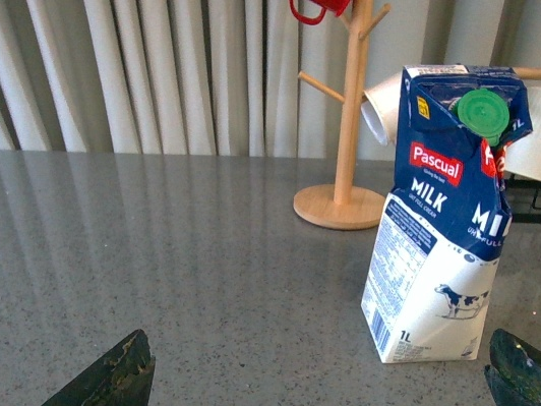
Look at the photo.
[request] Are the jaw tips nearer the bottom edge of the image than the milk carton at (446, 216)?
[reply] Yes
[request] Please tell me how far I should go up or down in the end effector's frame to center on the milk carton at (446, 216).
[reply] 3.8 cm down
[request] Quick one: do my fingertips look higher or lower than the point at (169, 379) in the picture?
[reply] Higher
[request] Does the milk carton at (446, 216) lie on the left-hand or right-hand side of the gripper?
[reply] Right
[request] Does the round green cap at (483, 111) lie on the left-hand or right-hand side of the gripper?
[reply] Right
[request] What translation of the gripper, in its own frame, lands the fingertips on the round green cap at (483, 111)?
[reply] 10.9 cm right / 2.3 cm up / 16.1 cm forward
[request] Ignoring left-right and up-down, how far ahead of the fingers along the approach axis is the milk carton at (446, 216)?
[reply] Roughly 15.0 cm
